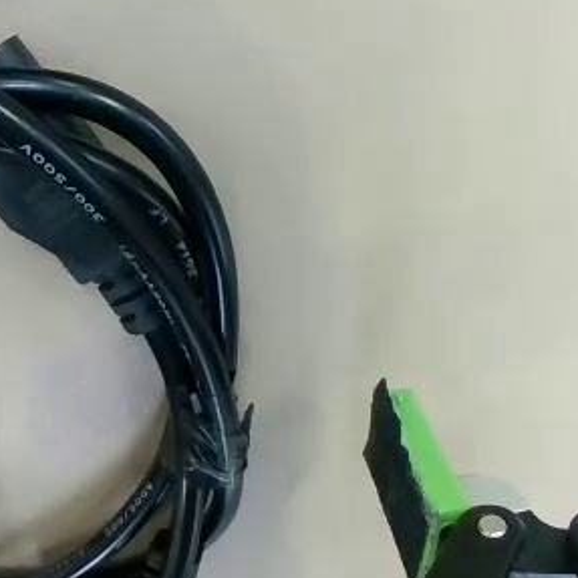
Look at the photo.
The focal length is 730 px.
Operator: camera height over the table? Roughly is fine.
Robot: 0.14 m
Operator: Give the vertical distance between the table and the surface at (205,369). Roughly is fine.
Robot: 0.02 m
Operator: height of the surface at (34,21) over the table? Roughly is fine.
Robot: 0.00 m
